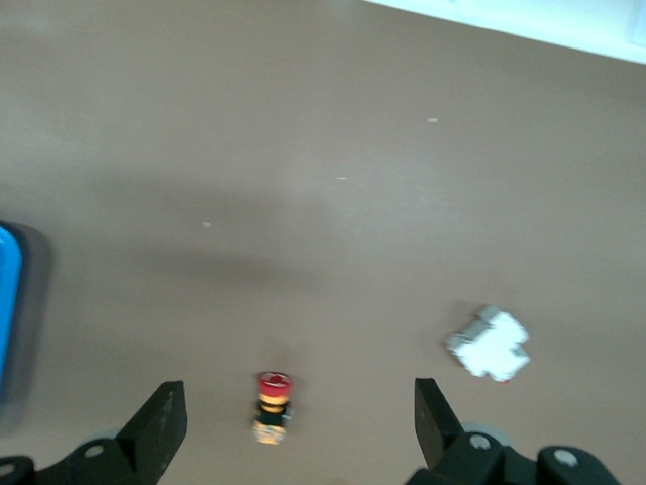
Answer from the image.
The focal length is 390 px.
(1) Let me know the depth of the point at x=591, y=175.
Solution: 18.6 inches.
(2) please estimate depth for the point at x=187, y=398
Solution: 19.0 inches.
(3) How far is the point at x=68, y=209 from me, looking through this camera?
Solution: 17.8 inches.
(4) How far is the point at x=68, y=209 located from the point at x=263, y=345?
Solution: 11.0 inches.
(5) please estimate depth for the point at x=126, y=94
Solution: 17.3 inches.
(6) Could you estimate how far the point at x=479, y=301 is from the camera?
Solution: 19.1 inches.
